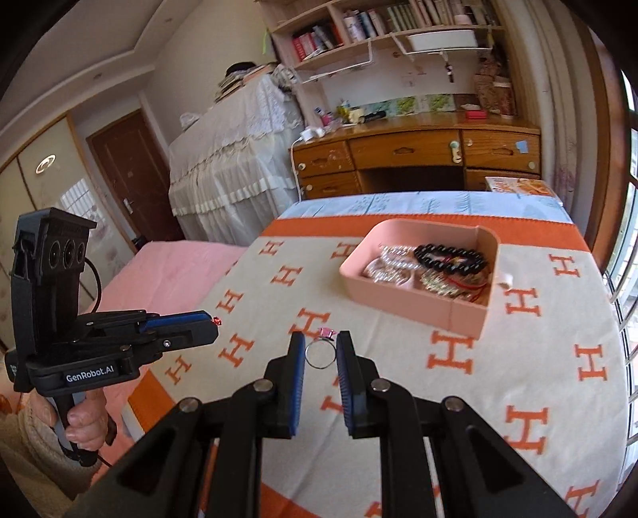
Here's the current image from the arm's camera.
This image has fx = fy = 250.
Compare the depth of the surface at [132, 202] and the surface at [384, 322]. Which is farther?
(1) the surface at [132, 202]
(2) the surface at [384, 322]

1

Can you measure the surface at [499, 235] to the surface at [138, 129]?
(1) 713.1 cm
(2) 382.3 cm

2

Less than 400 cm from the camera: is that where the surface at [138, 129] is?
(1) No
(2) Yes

2

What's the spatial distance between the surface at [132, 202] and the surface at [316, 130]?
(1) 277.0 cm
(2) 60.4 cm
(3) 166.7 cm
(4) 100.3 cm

1

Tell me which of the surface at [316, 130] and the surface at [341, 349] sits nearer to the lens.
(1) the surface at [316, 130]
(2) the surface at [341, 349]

2

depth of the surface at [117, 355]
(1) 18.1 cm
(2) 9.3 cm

2

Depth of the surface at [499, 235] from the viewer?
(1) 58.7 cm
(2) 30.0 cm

2

